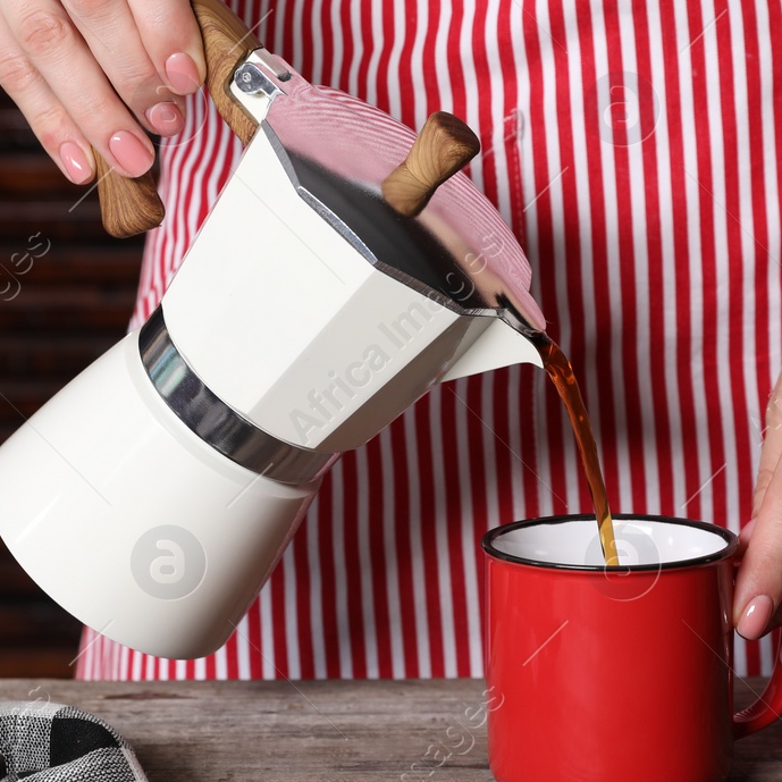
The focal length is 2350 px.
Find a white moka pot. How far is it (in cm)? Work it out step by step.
Position in the image: (259, 354)
Endpoints: (74, 611), (438, 115)
Apparent size = √((438 - 74)² + (611 - 115)²) = 615 px
Real size ≈ 17.8 cm
Distance = focal length × real size / apparent size = 2350 × 17.8 / 615 = 68.0 cm
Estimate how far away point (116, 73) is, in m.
0.73
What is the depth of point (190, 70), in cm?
72.1
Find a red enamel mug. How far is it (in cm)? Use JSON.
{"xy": [614, 663], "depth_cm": 69.4}
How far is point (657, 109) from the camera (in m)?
0.86
